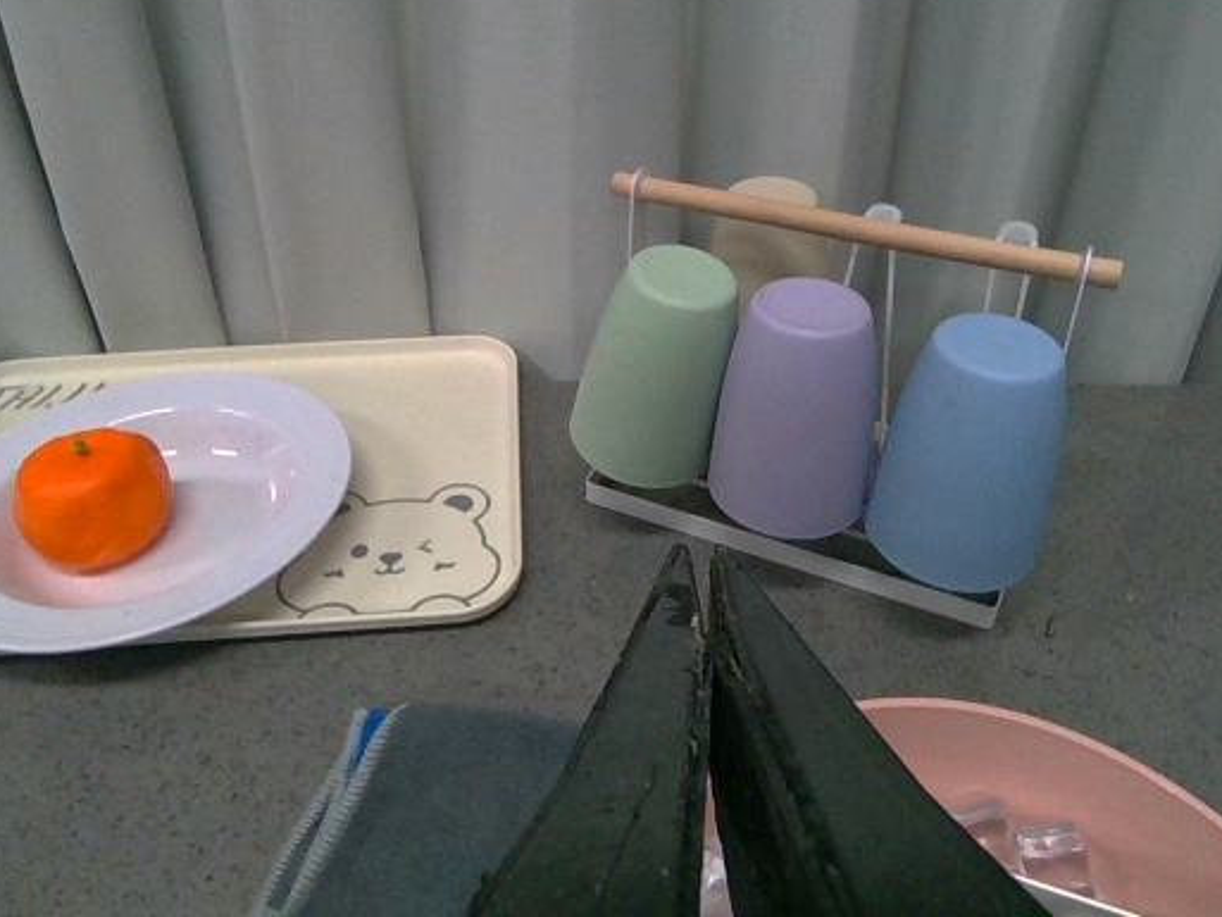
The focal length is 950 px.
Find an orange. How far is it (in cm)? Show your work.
Location: (89, 489)
Edges: (94, 429), (94, 570)
Size in the image = 570 - 429 = 141 px
True size ~ 7.3 cm
Distance = focal length * true size / size in the image = 950 * 7.3 / 141 = 49.2 cm
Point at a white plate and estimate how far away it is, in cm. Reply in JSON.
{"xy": [253, 446], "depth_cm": 58.0}
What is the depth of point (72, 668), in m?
0.452
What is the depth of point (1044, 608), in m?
0.482
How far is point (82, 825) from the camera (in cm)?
38.2
